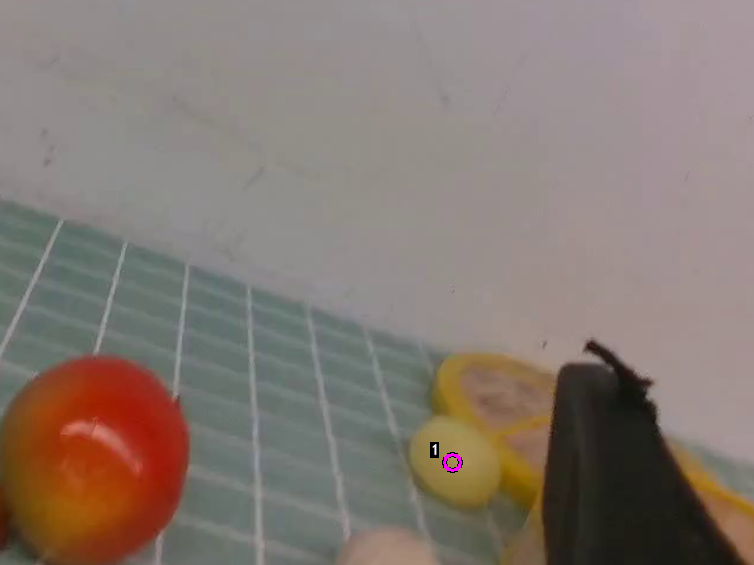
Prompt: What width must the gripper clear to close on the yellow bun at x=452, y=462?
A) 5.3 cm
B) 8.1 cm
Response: A

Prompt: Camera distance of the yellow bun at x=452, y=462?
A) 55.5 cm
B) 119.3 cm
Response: A

